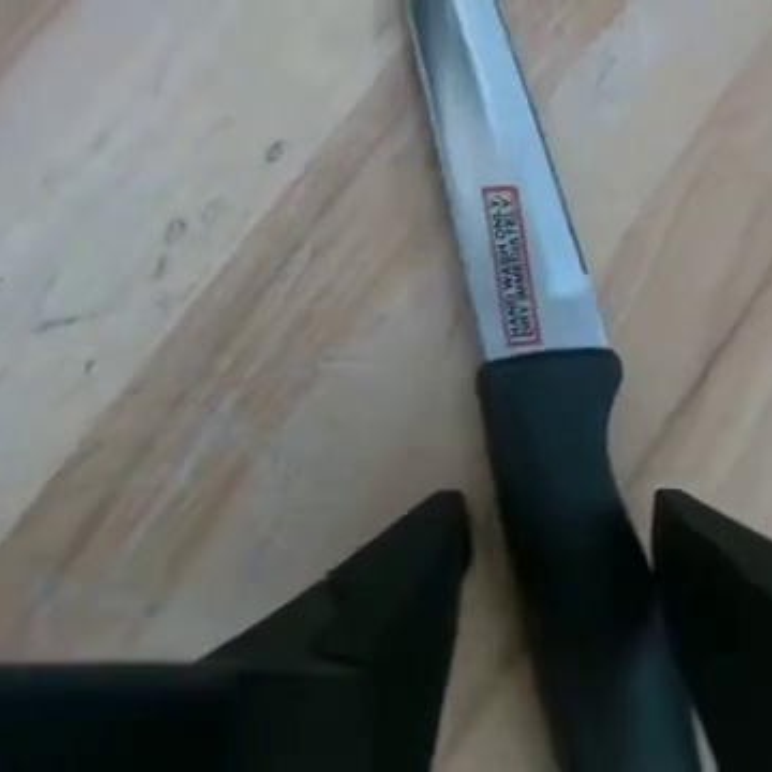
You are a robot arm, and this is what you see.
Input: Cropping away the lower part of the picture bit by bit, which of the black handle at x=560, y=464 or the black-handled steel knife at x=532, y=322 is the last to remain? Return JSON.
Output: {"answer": "the black-handled steel knife"}
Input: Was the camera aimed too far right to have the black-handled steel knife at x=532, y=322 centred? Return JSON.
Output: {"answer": "no"}
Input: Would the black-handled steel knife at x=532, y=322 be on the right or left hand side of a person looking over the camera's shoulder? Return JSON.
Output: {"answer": "right"}
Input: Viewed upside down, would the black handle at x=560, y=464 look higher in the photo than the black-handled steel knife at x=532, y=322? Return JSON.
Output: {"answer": "yes"}
